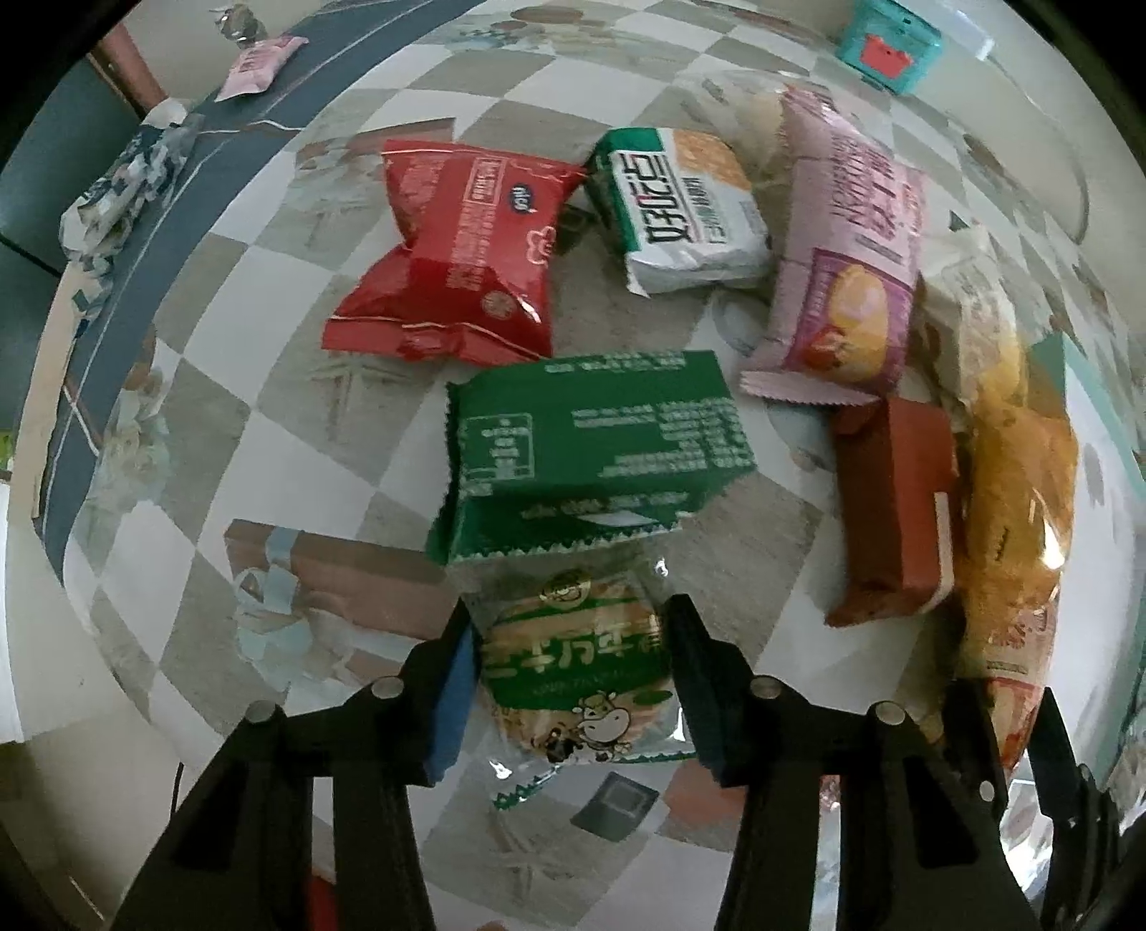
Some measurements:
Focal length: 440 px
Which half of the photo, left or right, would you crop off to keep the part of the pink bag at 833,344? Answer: left
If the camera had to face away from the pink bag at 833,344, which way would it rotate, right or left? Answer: left
